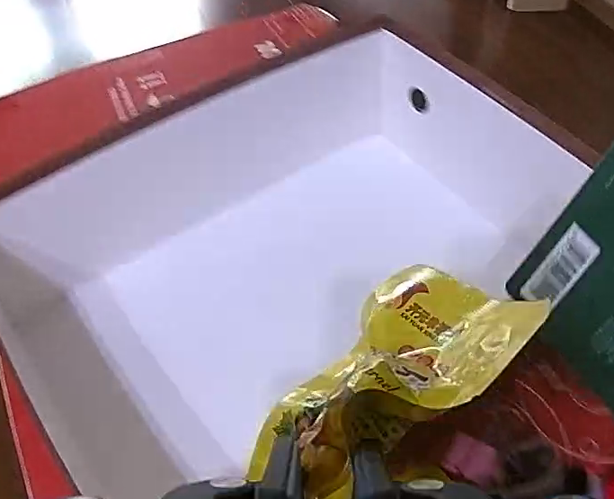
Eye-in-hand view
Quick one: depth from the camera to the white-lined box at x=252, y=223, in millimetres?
Relative to the camera, the white-lined box at x=252, y=223 sits at a depth of 484 millimetres.
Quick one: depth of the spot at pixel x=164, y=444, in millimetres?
Relative to the camera, the spot at pixel x=164, y=444 sits at a depth of 371 millimetres.
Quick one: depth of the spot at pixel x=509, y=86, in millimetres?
Relative to the camera, the spot at pixel x=509, y=86 sits at a depth of 1748 millimetres.
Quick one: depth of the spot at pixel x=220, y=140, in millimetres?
Relative to the camera, the spot at pixel x=220, y=140 sits at a depth of 449 millimetres.
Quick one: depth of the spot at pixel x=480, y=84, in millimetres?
Relative to the camera, the spot at pixel x=480, y=84 sits at a depth of 422 millimetres.
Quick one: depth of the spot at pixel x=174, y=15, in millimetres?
Relative to the camera, the spot at pixel x=174, y=15 sits at a depth of 2042 millimetres.
